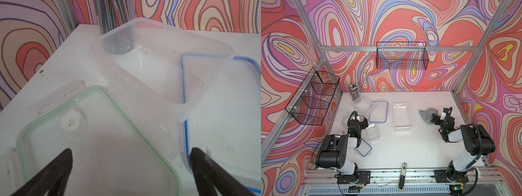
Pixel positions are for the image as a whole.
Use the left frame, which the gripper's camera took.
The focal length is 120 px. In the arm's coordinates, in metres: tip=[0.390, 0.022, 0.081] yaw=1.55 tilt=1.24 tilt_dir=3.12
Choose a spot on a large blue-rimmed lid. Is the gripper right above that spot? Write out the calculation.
Large blue-rimmed lid: at (238, 122)
Where the gripper would land: (131, 175)
Error right in the image ≈ 0.162 m
Error up in the image ≈ 0.060 m
Image right, in the arm's axes = (cos(yaw), sin(yaw)) = (cos(1.55), sin(1.55)) = (0.021, 1.000)
Image up, in the arm's axes = (-sin(yaw), cos(yaw)) = (-1.000, 0.021)
Move = error right · image right + error up · image up = 0.162 · (0.021, 1.000) + 0.060 · (-1.000, 0.021) = (-0.057, 0.163) m
Target = tip + move = (0.390, 0.022) + (-0.057, 0.163) = (0.333, 0.185) m
Distance to move = √((-0.057)² + 0.163²) = 0.173 m
Lined up (within 0.02 m)? 0.173 ≥ 0.02, so no
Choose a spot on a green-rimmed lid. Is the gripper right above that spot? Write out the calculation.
Green-rimmed lid: at (97, 140)
Where the gripper would land: (131, 175)
Error right in the image ≈ -0.048 m
Error up in the image ≈ 0.039 m
Image right, in the arm's axes = (cos(yaw), sin(yaw)) = (cos(1.55), sin(1.55)) = (0.021, 1.000)
Image up, in the arm's axes = (-sin(yaw), cos(yaw)) = (-1.000, 0.021)
Move = error right · image right + error up · image up = -0.048 · (0.021, 1.000) + 0.039 · (-1.000, 0.021) = (-0.040, -0.047) m
Target = tip + move = (0.390, 0.022) + (-0.040, -0.047) = (0.350, -0.025) m
Distance to move = √((-0.040)² + (-0.047)²) = 0.062 m
Lined up (within 0.02 m)? 0.062 ≥ 0.02, so no
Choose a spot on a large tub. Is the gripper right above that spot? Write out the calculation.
Large tub: at (161, 68)
Where the gripper would land: (131, 175)
Error right in the image ≈ 0.065 m
Error up in the image ≈ 0.178 m
Image right, in the arm's axes = (cos(yaw), sin(yaw)) = (cos(1.55), sin(1.55)) = (0.021, 1.000)
Image up, in the arm's axes = (-sin(yaw), cos(yaw)) = (-1.000, 0.021)
Move = error right · image right + error up · image up = 0.065 · (0.021, 1.000) + 0.178 · (-1.000, 0.021) = (-0.177, 0.069) m
Target = tip + move = (0.390, 0.022) + (-0.177, 0.069) = (0.213, 0.091) m
Distance to move = √((-0.177)² + 0.069²) = 0.190 m
Lined up (within 0.02 m)? 0.190 ≥ 0.02, so no
